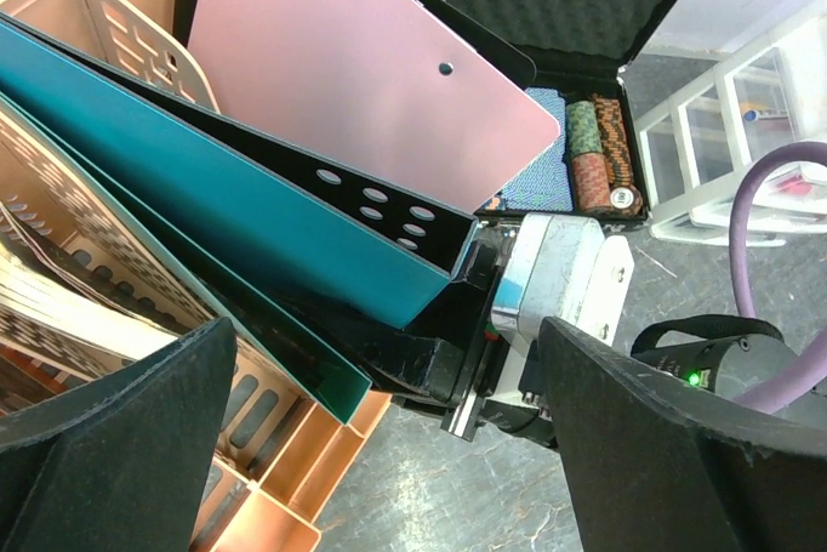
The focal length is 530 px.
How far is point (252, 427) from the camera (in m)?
0.47
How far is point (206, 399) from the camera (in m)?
0.12
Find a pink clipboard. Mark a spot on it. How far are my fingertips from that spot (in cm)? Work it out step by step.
Where the fingertips would meet: at (385, 328), depth ≈ 14.9 cm
Pink clipboard: at (321, 51), depth ≈ 31.0 cm
Forward = object depth − fingertip depth = 31.0 − 14.9 = 16.1 cm
Right of the fingertips ≈ -4.0 cm
Down from the fingertips ≈ -14.4 cm
Total distance = √(forward² + right² + down²) = √(16.1² + (-4.0)² + (-14.4)²) = 22.0 cm
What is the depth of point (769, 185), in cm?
54.5
